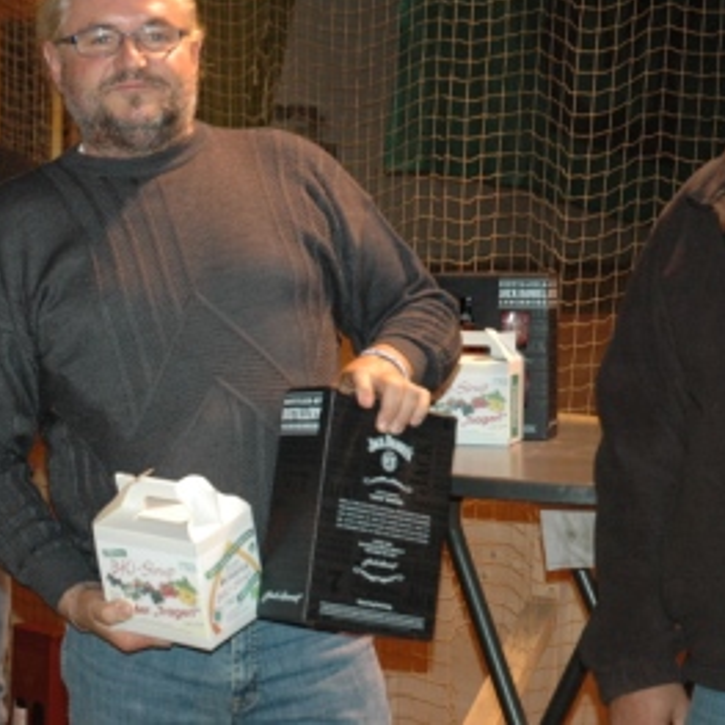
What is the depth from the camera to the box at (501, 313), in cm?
351.9
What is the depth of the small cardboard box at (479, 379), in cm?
342.5
